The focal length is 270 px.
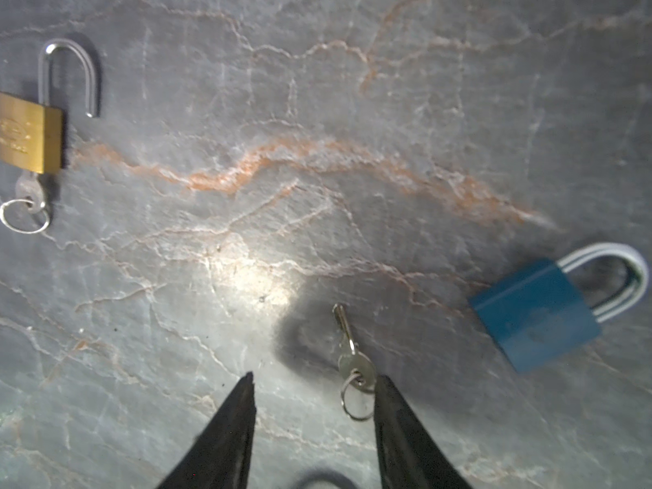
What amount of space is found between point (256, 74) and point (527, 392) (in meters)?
0.135

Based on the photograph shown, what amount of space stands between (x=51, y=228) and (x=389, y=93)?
152 millimetres

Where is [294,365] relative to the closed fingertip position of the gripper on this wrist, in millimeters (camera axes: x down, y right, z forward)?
(-2, -7, 15)

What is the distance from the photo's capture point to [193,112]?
95mm

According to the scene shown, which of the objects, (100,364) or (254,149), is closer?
(254,149)

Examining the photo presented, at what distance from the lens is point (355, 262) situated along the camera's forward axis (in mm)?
97

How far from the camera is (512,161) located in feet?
0.271

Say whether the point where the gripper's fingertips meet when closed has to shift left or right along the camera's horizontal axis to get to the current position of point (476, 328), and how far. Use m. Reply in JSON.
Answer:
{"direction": "right", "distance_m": 0.056}

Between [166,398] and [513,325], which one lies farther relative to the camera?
[166,398]

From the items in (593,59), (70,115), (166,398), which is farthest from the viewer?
(166,398)

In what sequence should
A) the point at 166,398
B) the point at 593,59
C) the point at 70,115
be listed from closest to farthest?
the point at 593,59
the point at 70,115
the point at 166,398

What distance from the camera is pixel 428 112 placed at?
0.083 m

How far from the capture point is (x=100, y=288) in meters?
0.120

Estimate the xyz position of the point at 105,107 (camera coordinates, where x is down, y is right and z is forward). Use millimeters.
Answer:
(-50, -86, 101)

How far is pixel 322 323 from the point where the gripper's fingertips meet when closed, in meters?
0.022

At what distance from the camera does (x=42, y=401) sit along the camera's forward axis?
0.143 meters

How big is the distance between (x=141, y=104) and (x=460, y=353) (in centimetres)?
14.3

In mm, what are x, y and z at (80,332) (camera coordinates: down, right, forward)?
(40, -119, 128)

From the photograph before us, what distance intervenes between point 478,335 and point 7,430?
0.835 ft

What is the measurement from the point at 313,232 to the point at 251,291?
0.034 m

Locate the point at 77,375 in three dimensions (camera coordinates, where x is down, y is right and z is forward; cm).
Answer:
(6.2, -12.5, 13.4)

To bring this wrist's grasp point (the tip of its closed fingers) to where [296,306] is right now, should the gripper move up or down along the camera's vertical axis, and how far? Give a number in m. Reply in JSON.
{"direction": "up", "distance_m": 0.025}

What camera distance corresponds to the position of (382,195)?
0.091 m

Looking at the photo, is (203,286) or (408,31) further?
(203,286)

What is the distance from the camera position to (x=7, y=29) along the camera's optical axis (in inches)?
3.98

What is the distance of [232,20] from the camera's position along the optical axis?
0.284 ft
